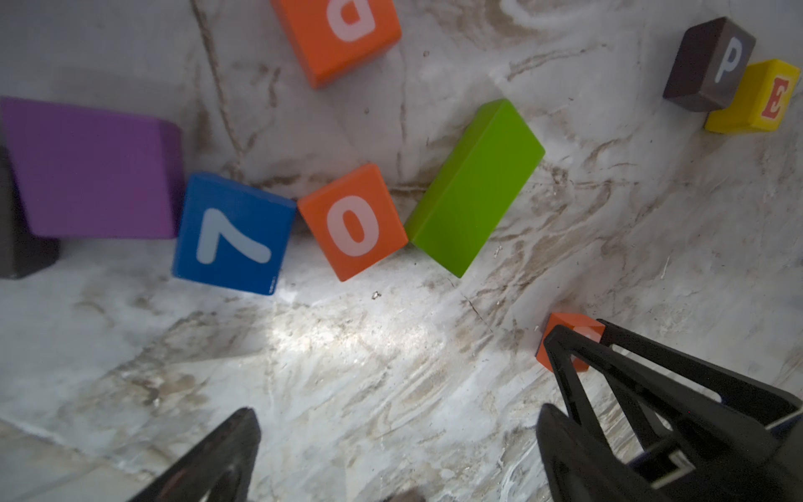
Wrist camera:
Ignoring left-right and up-down, how far ahead of the fingers along the approach axis is the purple block seen at (91, 170)?
Answer: About 1.0 cm.
Approach-axis distance from fingertips to the orange cube seen at (343, 35), please.
Answer: About 3.5 cm.
Is the gripper going to be short of the green bar seen at (473, 187) even after moving 3 cm in the direction it points?
Answer: Yes.
How far to the side of the end effector does the orange cube seen at (343, 35) lie?
Answer: Left: 1.5 cm.
State the up/down offset of the orange cube seen at (343, 35) from the gripper's pointing line in the end effector's frame.
Answer: Up: 10.5 cm.
